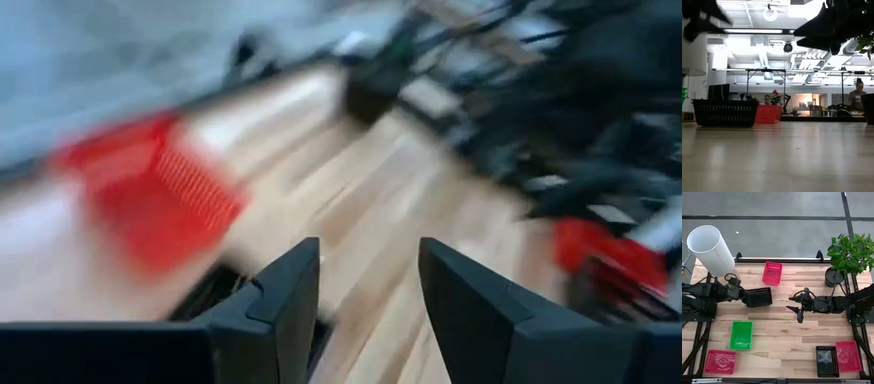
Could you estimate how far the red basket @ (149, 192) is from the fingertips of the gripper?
Close to 354 millimeters.
